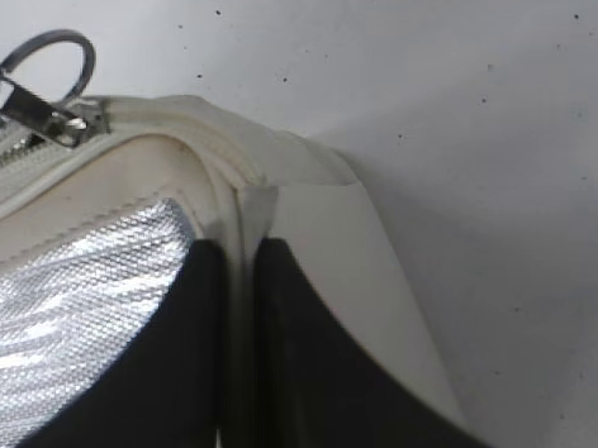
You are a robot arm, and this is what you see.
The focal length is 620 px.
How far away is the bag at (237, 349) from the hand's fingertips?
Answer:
2.0 cm
